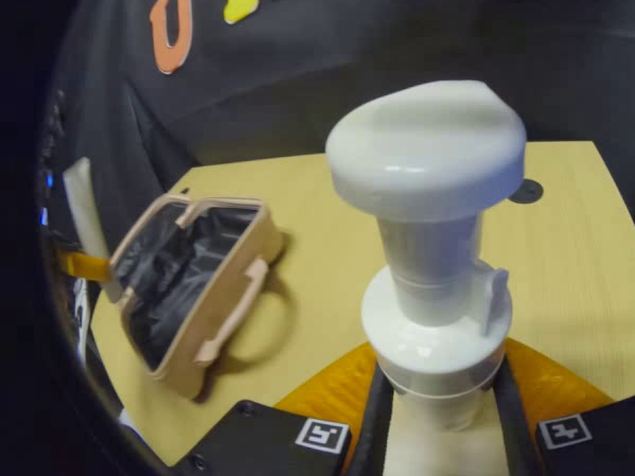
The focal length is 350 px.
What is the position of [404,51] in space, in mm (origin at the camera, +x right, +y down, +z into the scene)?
(132, -379, 530)

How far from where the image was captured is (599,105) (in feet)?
1.40

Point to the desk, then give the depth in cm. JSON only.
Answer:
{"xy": [579, 298], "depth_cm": 28.4}

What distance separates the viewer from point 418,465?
239mm

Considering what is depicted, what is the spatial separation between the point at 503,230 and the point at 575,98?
346 millimetres

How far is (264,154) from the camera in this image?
2.959 feet

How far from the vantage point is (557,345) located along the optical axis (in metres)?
0.26

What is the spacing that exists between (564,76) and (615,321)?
1.570 feet

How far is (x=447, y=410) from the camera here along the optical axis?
121 millimetres

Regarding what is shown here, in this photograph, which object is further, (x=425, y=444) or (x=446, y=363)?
(x=425, y=444)

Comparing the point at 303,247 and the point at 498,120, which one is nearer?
the point at 498,120

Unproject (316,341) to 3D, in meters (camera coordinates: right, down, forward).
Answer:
(-0.008, 0.135, 0.391)

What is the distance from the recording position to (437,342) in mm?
88

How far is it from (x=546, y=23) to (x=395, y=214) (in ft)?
1.98

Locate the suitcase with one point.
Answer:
(203, 293)

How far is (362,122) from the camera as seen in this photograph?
0.07m

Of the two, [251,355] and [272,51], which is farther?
[272,51]

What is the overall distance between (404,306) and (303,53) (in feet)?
2.26

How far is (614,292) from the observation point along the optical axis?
0.27 meters
